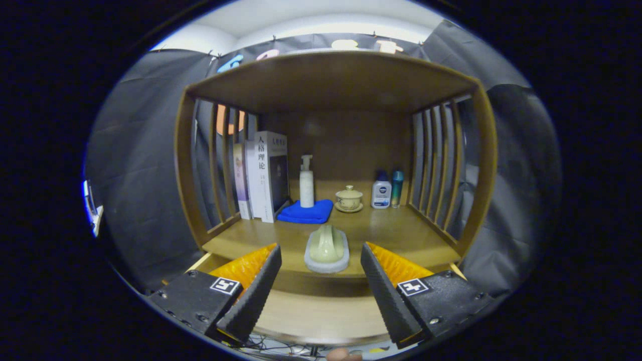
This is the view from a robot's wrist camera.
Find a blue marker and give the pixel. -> I can't see the blue marker here.
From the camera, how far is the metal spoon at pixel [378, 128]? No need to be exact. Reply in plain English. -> I can't answer that: there isn't a metal spoon in the photo.
